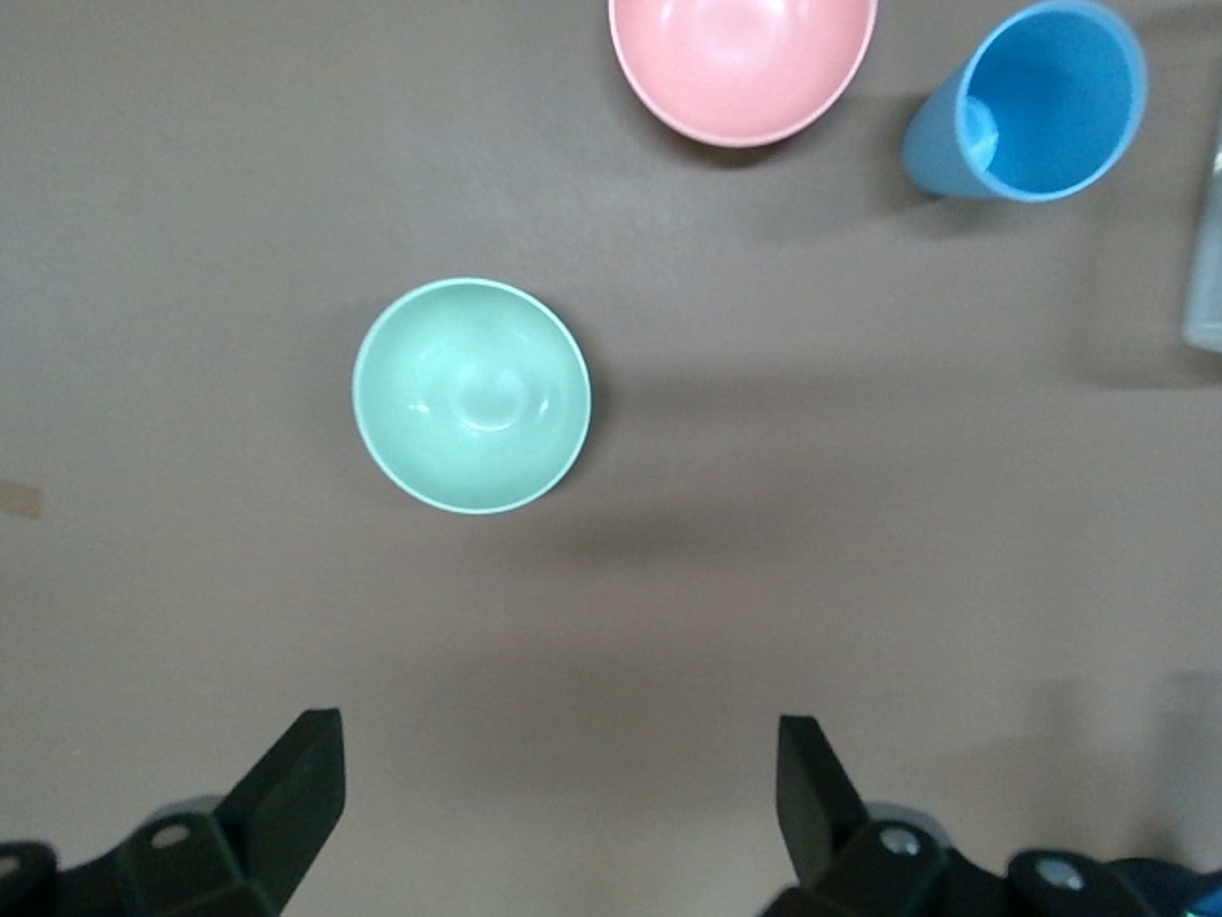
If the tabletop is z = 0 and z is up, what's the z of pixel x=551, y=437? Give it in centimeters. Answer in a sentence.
It's 2.5 cm up.
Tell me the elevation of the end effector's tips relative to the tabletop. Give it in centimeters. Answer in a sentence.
I'd estimate 32.5 cm.
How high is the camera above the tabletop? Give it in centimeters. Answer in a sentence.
The camera is at 47.0 cm.
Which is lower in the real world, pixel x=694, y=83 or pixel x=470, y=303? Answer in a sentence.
It's pixel x=694, y=83.
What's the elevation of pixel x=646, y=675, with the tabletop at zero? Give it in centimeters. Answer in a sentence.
It's 0.0 cm up.
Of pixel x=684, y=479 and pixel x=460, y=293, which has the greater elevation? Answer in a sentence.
It's pixel x=460, y=293.
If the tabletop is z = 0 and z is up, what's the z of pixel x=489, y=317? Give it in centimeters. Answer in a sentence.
It's 2.8 cm up.
